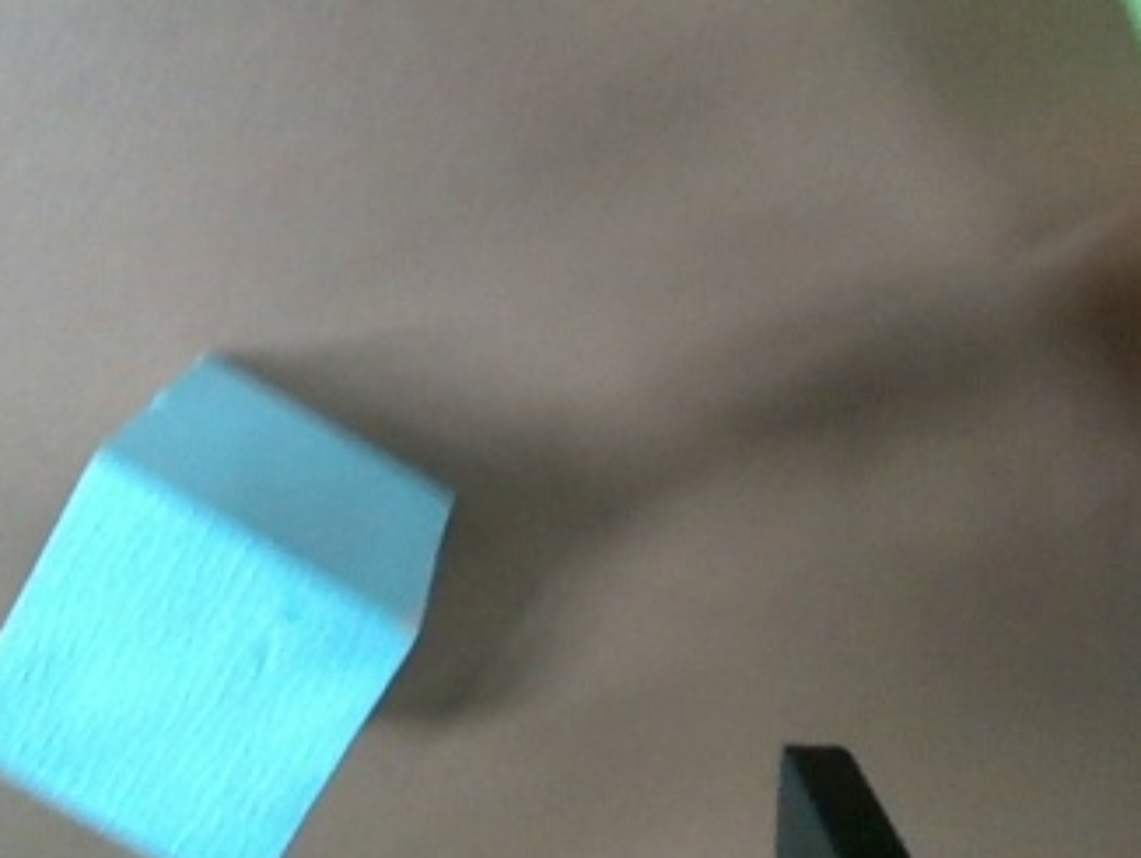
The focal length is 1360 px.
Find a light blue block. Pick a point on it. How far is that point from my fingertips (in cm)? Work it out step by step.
Where the fingertips would meet: at (380, 811), depth ≈ 16.4 cm
Light blue block: at (218, 614), depth ≈ 21.5 cm
Forward = object depth - fingertip depth = 21.5 - 16.4 = 5.1 cm
Right of the fingertips ≈ -2.9 cm
Down from the fingertips ≈ -1.2 cm
Distance = √(forward² + right² + down²) = √(5.1² + (-2.9)² + (-1.2)²) = 6.0 cm
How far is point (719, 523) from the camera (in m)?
0.27
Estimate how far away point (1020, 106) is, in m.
0.25
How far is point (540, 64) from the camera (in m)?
0.25
